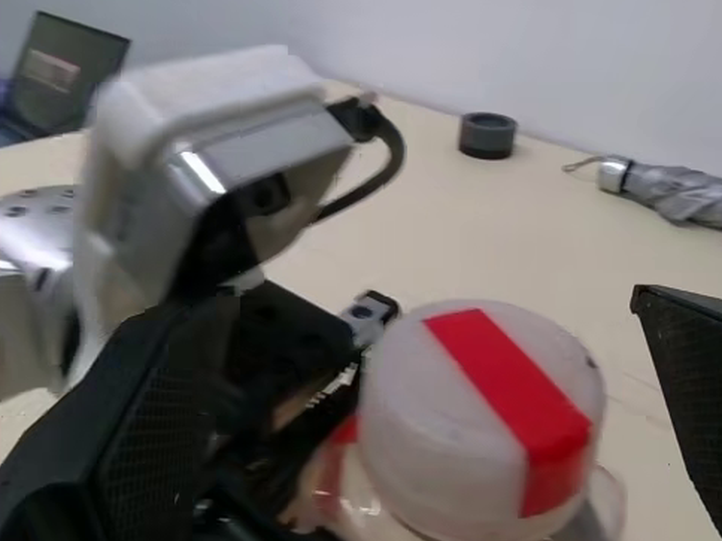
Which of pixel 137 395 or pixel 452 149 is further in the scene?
pixel 452 149

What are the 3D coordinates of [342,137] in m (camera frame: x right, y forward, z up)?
(-0.004, 0.127, 0.029)

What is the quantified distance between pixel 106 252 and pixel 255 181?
0.043 meters

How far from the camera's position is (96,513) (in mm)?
60

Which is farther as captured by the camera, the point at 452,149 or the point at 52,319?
the point at 452,149

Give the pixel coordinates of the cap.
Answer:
(482, 419)

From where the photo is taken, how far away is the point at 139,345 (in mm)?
76

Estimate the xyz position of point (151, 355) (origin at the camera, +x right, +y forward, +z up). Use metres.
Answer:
(-0.026, 0.074, -0.011)

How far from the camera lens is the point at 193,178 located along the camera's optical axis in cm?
10.5

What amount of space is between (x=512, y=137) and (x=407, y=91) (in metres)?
0.224

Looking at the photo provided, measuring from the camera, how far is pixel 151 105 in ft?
0.344

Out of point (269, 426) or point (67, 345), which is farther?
point (67, 345)

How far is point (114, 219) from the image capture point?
122 millimetres

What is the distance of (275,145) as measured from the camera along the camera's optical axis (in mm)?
116

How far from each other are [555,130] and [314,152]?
0.644 meters

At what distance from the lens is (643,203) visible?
55.5 cm

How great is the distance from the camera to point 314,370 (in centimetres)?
14.8
